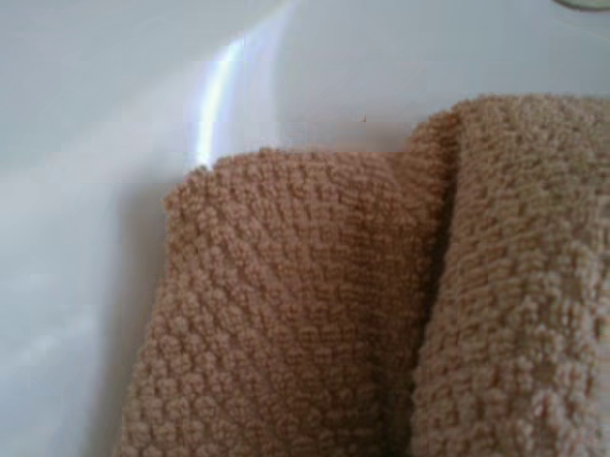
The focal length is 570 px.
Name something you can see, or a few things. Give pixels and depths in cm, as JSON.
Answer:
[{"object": "white sink", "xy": [105, 105], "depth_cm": 13.4}]

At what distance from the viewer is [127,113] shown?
0.14m

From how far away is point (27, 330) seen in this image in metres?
0.12

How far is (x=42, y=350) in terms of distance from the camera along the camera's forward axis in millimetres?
120

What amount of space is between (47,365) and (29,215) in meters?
0.03

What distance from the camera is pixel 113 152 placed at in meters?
0.13

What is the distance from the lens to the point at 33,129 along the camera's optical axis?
0.13 metres

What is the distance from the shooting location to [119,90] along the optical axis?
0.447 feet

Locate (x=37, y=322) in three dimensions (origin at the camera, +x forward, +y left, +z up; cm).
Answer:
(12.0, 5.8, -1.9)

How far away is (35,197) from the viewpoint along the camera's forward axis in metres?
0.13

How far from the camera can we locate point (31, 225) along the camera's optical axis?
4.89 inches

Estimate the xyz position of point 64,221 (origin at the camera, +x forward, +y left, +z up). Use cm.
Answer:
(12.6, 5.5, 0.2)
